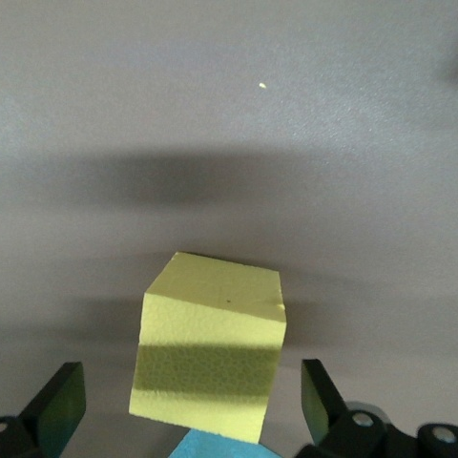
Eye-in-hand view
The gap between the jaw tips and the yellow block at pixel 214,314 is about 3 centimeters.
